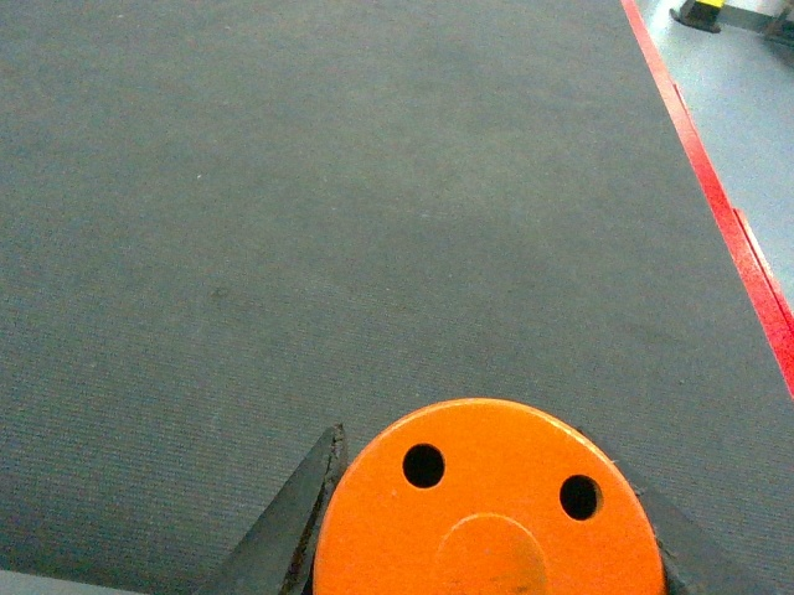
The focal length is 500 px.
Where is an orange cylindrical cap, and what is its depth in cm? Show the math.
Location: (490, 508)
Edges: (331, 496), (635, 496)
Size in pixels = 635 − 331 = 304 px
Physical size ≈ 4.2 cm
Depth = focal length × physical size ÷ size in pixels = 500 × 4.2 ÷ 304 = 6.9 cm
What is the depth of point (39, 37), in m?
0.448
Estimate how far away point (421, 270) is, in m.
0.344
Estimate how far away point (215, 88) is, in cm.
44.7
